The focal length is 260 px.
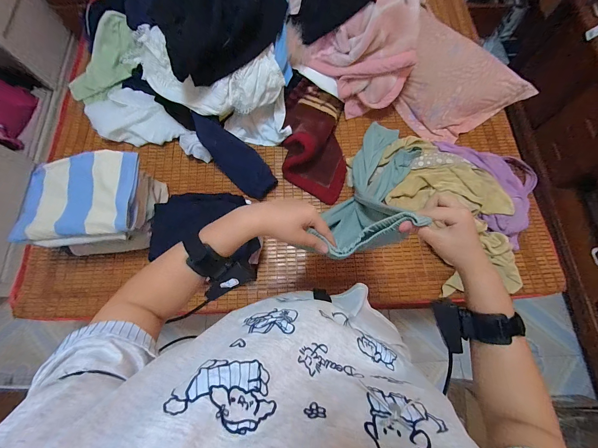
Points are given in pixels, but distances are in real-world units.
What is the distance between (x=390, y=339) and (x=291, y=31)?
3.188 ft

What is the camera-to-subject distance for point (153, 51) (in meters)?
0.88

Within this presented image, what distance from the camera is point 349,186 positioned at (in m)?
0.95

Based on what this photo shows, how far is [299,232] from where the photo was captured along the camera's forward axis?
0.36 meters

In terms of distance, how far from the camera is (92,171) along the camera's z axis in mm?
763

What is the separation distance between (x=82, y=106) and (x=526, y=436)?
1.61m

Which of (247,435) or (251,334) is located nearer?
(247,435)

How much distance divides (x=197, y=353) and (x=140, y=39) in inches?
42.96

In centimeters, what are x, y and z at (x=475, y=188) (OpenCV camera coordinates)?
(57.5, -11.7, 85.3)

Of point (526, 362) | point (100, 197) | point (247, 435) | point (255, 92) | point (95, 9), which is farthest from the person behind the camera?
point (95, 9)

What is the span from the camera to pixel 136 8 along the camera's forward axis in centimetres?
87.7

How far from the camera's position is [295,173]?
90.9cm

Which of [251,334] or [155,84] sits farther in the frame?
[155,84]

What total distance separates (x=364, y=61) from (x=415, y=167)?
0.42 metres

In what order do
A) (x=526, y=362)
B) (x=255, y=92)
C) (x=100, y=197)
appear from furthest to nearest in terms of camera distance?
(x=255, y=92)
(x=100, y=197)
(x=526, y=362)

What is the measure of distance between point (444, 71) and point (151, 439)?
49.78 inches

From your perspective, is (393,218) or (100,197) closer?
(393,218)

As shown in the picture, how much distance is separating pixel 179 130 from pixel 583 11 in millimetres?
1817

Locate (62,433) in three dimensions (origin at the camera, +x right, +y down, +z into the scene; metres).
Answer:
(-0.141, 0.126, 0.157)

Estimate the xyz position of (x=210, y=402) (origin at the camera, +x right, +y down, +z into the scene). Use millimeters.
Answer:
(-61, 122, 180)

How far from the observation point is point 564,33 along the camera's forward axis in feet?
4.04

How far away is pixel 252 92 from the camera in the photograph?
34.33 inches

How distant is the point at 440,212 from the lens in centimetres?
35.3
